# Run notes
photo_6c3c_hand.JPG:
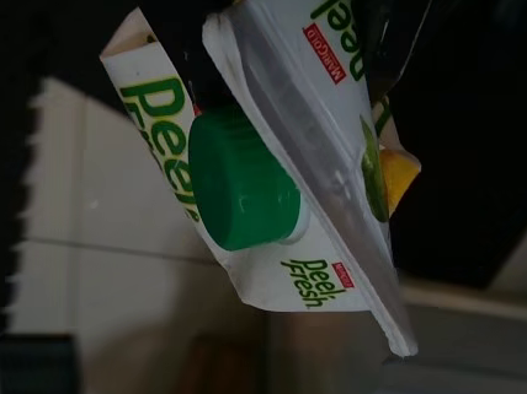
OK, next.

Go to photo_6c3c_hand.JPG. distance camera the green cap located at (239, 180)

Around 0.077 m

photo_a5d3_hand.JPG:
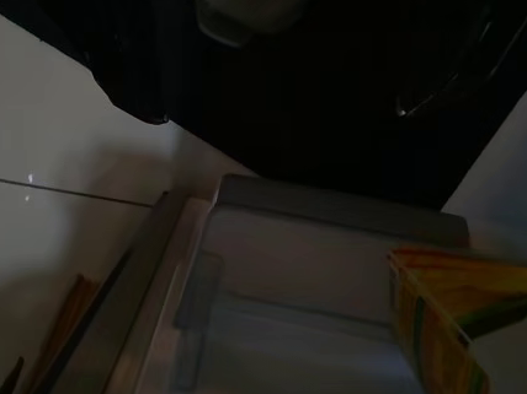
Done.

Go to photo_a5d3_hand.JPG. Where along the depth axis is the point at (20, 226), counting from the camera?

Around 0.639 m

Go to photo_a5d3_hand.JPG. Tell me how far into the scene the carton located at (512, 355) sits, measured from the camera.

Around 0.191 m

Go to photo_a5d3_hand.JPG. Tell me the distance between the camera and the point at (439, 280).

Around 0.266 m

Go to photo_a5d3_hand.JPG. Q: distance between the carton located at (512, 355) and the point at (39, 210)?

Around 0.594 m

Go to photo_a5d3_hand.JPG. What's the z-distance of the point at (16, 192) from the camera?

Around 0.627 m

